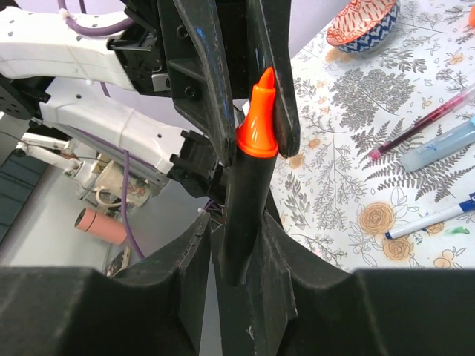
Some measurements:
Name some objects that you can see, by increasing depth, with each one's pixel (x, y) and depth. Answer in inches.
- blue white marker: [462, 208], 10.4 in
- light blue bottle: [445, 144], 11.7 in
- red transparent pen: [456, 102], 12.6 in
- patterned bowl: [362, 25], 19.5 in
- terracotta cup: [105, 228], 31.9 in

